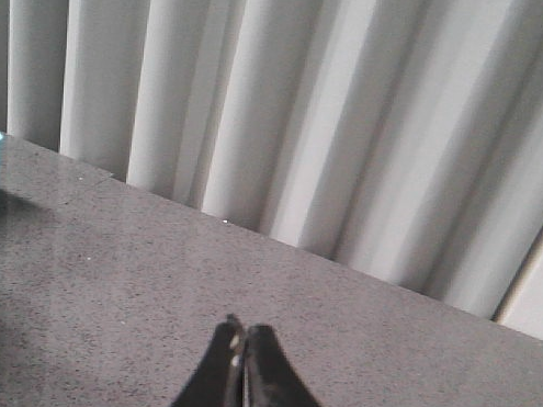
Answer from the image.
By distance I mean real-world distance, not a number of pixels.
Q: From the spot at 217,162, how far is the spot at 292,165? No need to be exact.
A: 10 cm
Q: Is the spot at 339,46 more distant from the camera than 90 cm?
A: Nope
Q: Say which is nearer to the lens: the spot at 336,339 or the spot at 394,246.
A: The spot at 336,339
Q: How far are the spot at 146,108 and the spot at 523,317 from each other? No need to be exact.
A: 56 cm
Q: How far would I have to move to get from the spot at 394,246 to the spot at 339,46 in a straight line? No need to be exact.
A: 26 cm
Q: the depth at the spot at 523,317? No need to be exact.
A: 69 cm
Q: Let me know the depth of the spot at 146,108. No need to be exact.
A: 73 cm
